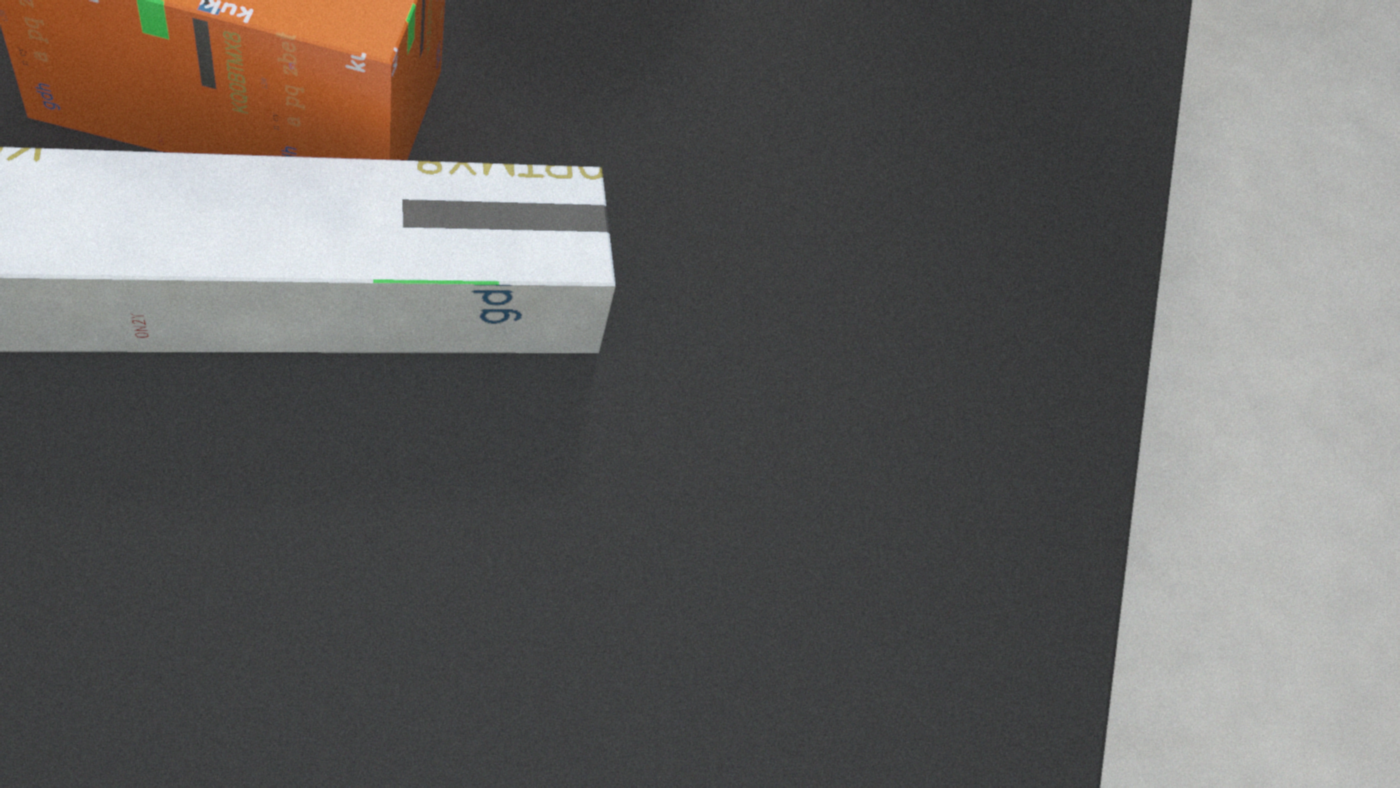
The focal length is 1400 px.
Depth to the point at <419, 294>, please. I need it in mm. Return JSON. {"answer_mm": 415}
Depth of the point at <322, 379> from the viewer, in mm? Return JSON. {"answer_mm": 430}
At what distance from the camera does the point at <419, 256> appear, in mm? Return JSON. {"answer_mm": 414}
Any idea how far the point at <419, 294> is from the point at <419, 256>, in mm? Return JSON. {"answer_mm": 11}
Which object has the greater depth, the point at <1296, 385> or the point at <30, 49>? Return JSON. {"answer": "point at <1296, 385>"}
